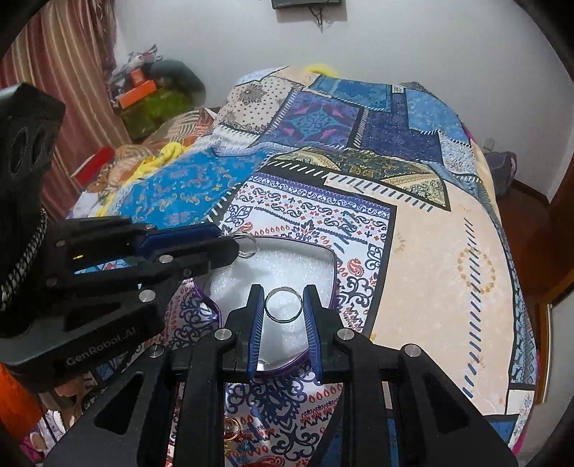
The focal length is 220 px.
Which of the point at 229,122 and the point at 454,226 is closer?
the point at 454,226

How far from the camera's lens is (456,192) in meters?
0.235

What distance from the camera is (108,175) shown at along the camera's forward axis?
29.08 inches

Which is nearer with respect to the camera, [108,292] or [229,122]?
[108,292]

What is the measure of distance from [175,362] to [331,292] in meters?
0.103

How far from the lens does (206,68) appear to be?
1.245 meters

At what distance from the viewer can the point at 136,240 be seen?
0.113 m

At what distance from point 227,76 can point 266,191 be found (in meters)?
1.569

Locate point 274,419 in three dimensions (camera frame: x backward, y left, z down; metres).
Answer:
(-0.105, 0.003, 0.115)

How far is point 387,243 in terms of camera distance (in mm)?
193

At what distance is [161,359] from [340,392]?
0.116 metres

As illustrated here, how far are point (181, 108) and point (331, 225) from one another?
5.778 feet

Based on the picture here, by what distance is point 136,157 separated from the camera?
800 millimetres

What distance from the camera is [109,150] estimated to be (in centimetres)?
93.4

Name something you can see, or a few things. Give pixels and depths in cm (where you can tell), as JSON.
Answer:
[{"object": "plain silver ring", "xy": [282, 305]}, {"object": "purple-rimmed jewelry box", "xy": [332, 264], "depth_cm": 15.0}, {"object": "striped curtain", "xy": [72, 72]}, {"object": "patchwork bedspread", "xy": [431, 252], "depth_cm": 18.1}]

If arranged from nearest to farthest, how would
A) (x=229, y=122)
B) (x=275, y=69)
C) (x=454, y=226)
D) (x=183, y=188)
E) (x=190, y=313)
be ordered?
(x=190, y=313)
(x=454, y=226)
(x=183, y=188)
(x=229, y=122)
(x=275, y=69)

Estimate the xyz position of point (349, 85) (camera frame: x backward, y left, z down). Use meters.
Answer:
(-0.597, -0.237, -0.514)

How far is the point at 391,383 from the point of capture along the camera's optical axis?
6.2cm
